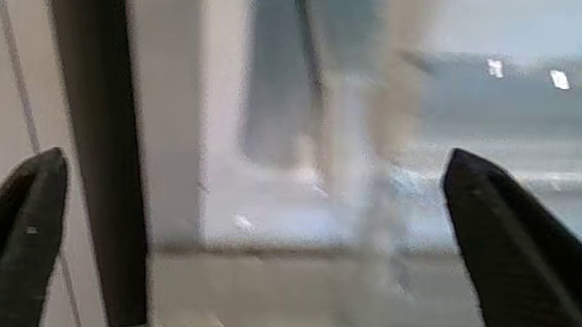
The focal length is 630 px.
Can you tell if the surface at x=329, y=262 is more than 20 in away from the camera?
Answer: no
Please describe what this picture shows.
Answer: The picture shows a heavily blurred scene of pale grey, white and bluish surfaces with a dark vertical strip on the left, framed by two black gripper fingers.
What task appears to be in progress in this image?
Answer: Unclear; the view is too blurred
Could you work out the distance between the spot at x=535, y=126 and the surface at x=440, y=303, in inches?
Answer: 3.5 in
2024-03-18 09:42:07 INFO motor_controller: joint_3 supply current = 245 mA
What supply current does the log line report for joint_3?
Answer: 245 mA
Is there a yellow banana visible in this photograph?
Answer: No, there is no yellow banana visible.
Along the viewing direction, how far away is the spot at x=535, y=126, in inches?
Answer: 11.1 in
